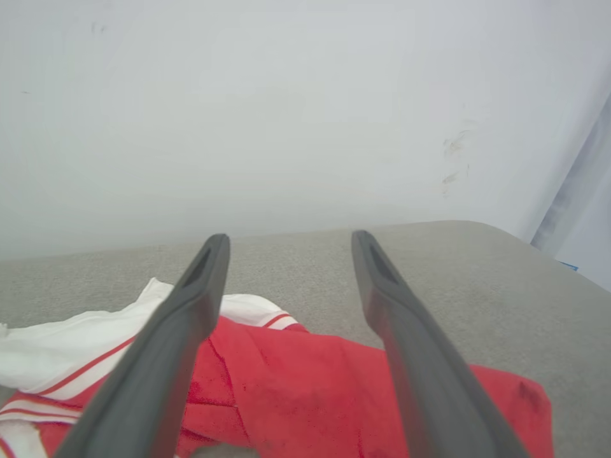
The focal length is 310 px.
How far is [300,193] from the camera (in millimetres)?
663

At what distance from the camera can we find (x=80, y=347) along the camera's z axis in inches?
8.73

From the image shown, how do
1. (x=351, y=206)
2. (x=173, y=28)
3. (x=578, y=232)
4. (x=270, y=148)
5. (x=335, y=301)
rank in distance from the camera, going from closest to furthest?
(x=335, y=301), (x=173, y=28), (x=270, y=148), (x=351, y=206), (x=578, y=232)

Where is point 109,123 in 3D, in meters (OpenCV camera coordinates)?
(-0.307, -0.165, 0.478)

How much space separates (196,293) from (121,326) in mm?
210

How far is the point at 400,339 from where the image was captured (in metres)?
0.069

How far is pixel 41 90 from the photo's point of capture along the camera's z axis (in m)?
0.426

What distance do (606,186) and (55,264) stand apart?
1416 millimetres

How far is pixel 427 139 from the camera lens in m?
0.719

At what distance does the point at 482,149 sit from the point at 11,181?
3.226 feet

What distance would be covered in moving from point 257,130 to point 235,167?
81mm

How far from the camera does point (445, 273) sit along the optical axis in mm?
426

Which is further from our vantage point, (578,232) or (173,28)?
(578,232)

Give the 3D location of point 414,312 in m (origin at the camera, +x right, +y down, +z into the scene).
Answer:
(0.025, 0.019, 0.072)

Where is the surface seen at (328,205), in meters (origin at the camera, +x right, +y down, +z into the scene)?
(0.052, -0.054, 0.707)

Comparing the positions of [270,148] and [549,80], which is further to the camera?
[549,80]

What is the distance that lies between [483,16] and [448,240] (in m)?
0.492

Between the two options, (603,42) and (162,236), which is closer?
(162,236)

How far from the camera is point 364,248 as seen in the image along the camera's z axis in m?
0.094

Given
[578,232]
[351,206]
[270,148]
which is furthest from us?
[578,232]

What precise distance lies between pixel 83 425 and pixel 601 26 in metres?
1.210

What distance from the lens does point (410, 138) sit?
2.298ft

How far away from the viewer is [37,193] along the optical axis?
1.603ft
